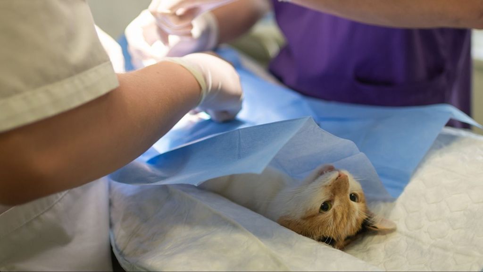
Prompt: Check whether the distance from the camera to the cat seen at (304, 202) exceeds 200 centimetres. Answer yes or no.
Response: no

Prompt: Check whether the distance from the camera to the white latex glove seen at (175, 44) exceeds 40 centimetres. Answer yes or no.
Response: yes

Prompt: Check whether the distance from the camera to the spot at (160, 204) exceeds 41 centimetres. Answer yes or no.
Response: yes

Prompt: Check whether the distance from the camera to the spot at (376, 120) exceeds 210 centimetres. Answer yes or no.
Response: no

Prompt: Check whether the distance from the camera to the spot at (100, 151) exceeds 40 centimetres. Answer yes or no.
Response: yes

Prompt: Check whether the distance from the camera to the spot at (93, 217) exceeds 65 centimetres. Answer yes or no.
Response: yes

